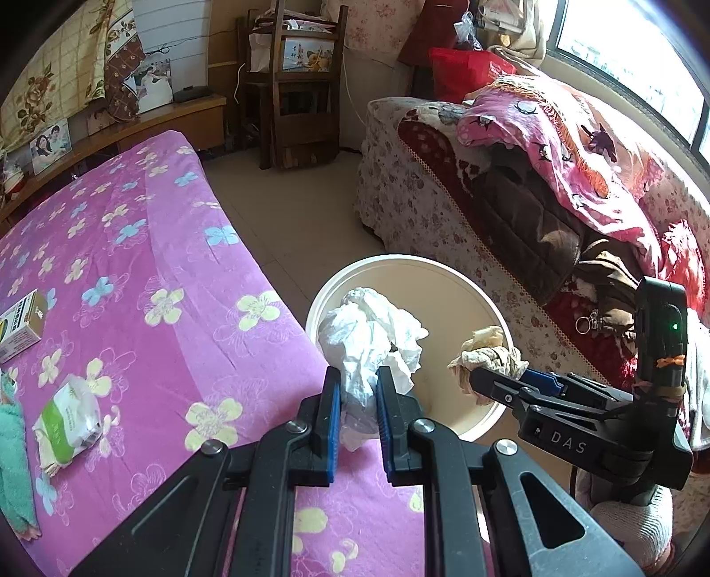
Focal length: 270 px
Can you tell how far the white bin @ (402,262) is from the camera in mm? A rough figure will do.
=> 378 millimeters from the camera.
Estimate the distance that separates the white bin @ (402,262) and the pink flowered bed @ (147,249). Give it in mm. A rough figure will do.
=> roughly 324 millimeters
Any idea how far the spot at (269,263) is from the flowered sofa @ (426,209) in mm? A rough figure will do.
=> About 499 millimeters, straight-line.
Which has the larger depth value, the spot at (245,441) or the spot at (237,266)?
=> Farther: the spot at (237,266)
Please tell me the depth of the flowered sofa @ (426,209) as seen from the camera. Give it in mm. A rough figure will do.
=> Looks like 656 millimeters.
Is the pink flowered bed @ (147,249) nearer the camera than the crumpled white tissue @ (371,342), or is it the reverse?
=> Should be the crumpled white tissue.
